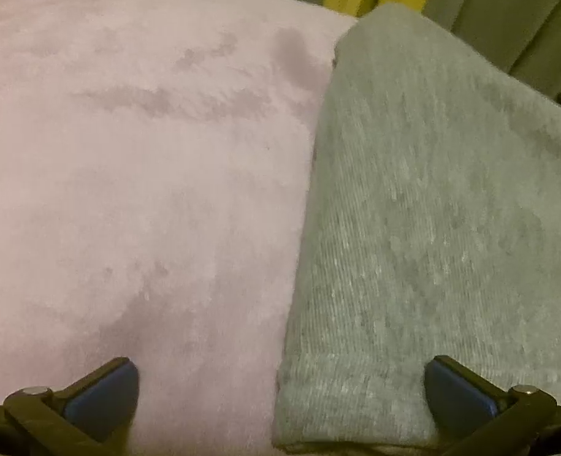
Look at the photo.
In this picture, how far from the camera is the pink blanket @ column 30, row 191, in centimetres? 19.7cm
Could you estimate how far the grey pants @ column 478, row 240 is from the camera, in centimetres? 17.8cm
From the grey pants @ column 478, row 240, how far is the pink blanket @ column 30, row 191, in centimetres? 20.1cm
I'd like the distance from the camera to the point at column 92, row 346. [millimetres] 158mm
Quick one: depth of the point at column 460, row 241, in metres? 0.176m
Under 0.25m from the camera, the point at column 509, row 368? yes
